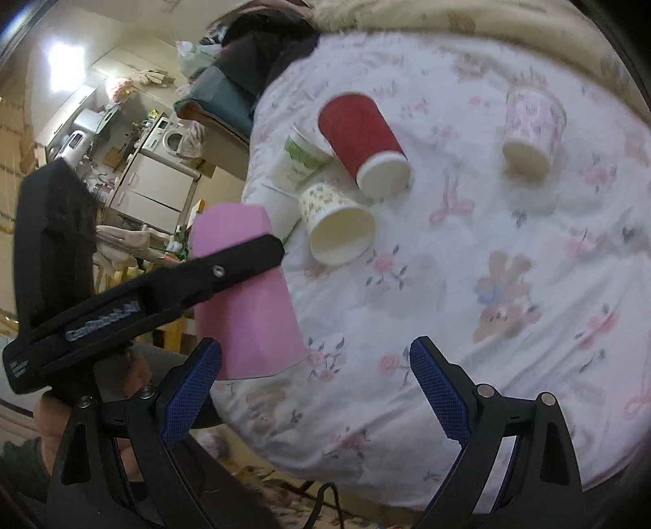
camera proximity point 192,187 vs point 268,329: point 268,329
camera distance difference point 367,252 vs point 503,235: 0.089 metres
dist point 503,235 to point 192,187: 2.906 metres
nearer to lens (point 312,145 / point 379,441): point 379,441
point 525,316 distance to camera: 0.137 metres
